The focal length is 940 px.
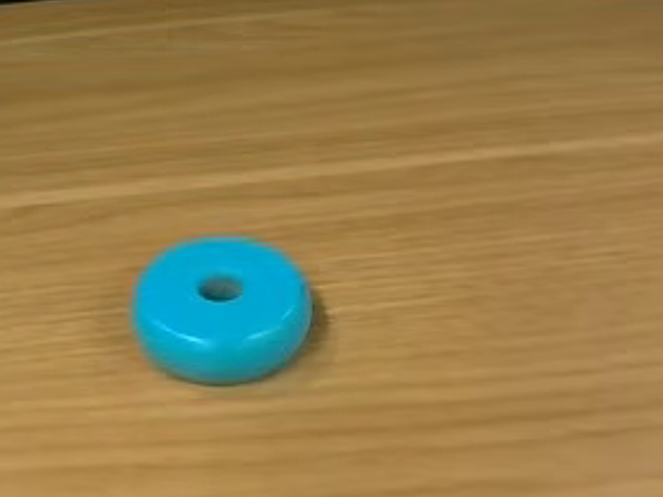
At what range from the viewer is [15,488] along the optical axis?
274mm

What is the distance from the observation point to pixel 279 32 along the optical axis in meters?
0.545

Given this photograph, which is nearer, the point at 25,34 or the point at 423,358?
the point at 423,358

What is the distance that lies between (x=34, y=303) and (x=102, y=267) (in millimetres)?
32

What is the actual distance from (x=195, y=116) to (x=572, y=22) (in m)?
0.232

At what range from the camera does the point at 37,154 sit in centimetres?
43.0

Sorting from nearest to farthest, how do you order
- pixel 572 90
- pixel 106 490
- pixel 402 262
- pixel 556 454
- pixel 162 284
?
pixel 106 490
pixel 556 454
pixel 162 284
pixel 402 262
pixel 572 90

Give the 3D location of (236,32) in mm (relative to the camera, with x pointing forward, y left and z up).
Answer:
(544, 55, 126)

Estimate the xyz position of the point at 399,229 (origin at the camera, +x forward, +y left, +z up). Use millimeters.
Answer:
(392, -26, 8)

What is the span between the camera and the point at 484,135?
456 mm

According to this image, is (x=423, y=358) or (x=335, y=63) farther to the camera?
(x=335, y=63)

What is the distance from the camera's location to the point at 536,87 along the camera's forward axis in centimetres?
49.6

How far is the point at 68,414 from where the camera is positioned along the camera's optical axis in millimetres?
299

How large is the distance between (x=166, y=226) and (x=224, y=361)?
3.91 inches

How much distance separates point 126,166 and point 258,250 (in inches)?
4.39

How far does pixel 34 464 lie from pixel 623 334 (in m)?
0.206

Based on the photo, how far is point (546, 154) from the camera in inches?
17.46

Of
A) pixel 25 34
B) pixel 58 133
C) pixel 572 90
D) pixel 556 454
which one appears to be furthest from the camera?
pixel 25 34

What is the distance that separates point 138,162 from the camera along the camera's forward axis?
427 millimetres

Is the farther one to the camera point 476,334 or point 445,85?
point 445,85

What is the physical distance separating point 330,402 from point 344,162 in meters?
0.150

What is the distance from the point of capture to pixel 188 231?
384mm

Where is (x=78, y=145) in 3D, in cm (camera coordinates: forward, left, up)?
(43.7, 12.1, 5.0)
